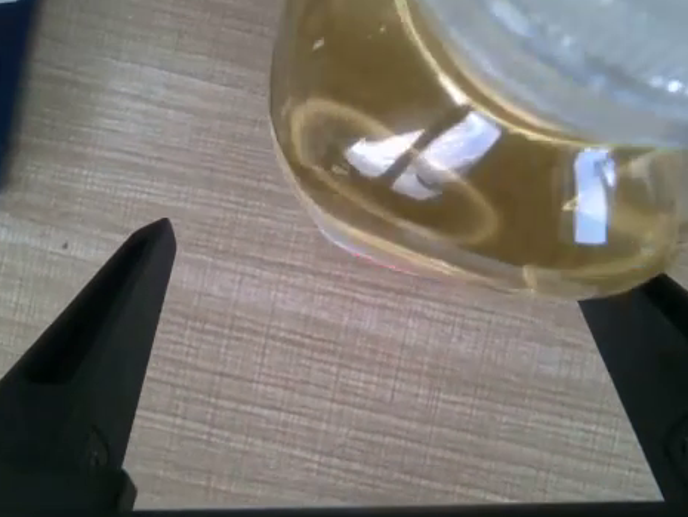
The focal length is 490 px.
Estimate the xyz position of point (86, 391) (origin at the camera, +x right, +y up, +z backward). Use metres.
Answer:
(-0.040, -0.021, -0.073)

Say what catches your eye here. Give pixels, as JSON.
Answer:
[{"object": "bottle", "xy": [500, 156]}]

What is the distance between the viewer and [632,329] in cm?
9.6

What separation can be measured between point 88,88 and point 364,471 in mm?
199

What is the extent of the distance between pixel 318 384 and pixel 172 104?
0.133m

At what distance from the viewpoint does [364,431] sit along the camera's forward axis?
0.199 metres

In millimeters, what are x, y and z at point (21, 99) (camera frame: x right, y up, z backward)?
(-137, 68, -198)

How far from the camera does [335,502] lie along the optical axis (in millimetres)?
195

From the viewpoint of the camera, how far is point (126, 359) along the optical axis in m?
0.089

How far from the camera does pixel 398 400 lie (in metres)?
0.199

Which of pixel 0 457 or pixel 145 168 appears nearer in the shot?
pixel 0 457

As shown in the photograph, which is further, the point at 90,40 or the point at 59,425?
the point at 90,40

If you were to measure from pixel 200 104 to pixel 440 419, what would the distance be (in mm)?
165

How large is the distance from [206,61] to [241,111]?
27 millimetres

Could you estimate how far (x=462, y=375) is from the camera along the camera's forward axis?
200 millimetres

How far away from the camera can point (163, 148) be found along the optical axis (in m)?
0.200

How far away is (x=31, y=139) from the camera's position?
0.198m
